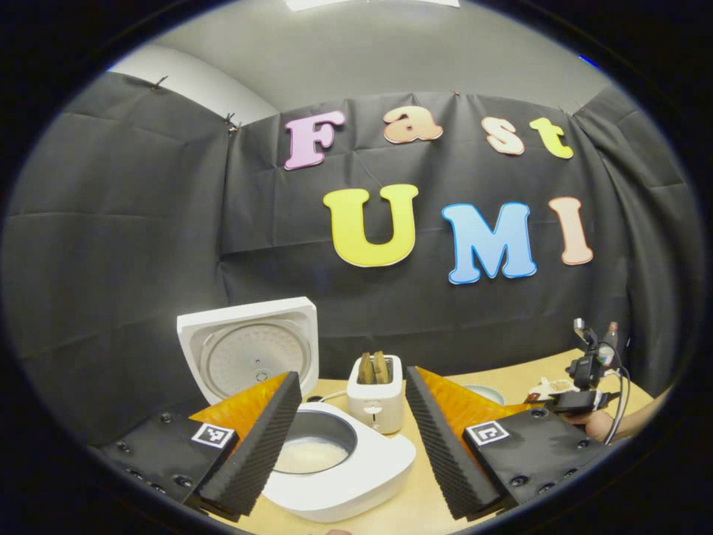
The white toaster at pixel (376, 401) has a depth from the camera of 48.2 cm.
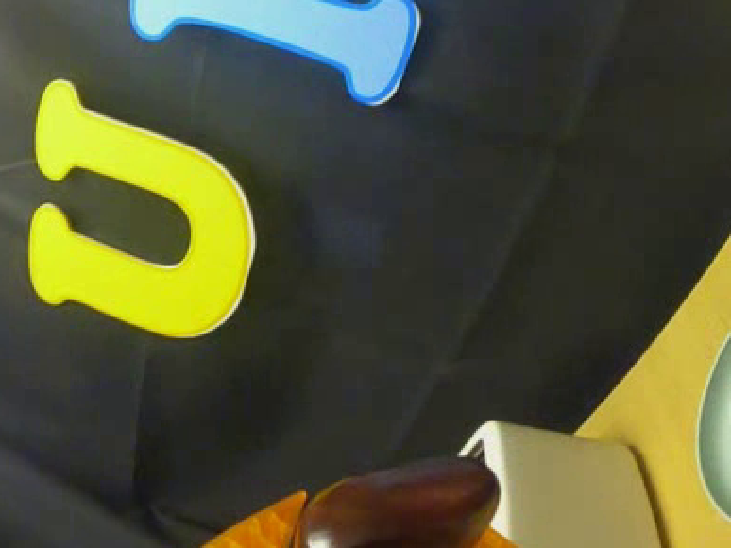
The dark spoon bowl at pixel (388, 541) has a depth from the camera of 8.1 cm.
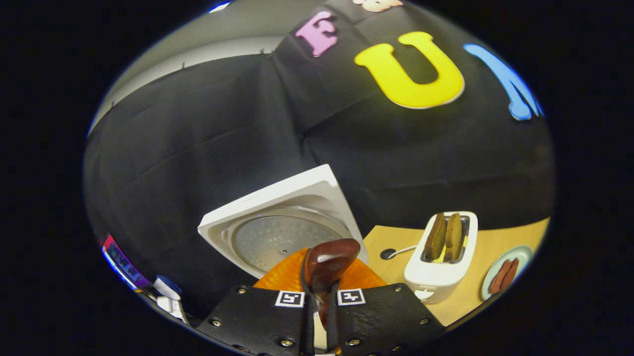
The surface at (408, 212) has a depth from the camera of 49.4 cm.
